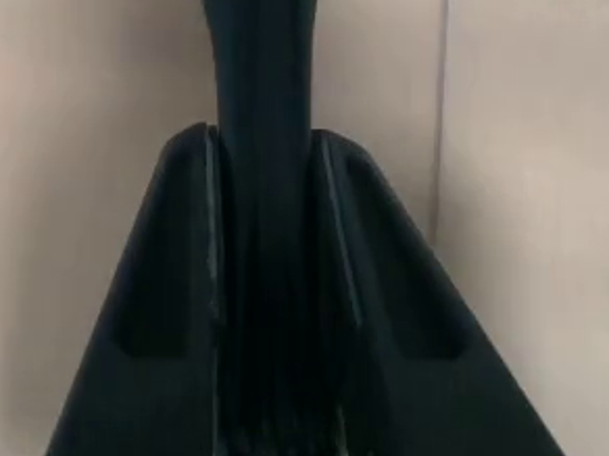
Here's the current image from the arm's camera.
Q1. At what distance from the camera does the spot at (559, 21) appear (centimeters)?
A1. 23.4 centimeters

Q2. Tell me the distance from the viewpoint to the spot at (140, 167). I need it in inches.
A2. 7.7 inches

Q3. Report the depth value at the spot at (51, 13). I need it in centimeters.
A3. 20.7 centimeters

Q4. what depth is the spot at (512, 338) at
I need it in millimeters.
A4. 192 millimeters

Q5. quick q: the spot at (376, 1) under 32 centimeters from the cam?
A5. Yep

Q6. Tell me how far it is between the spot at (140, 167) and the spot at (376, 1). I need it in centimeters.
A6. 9.8 centimeters

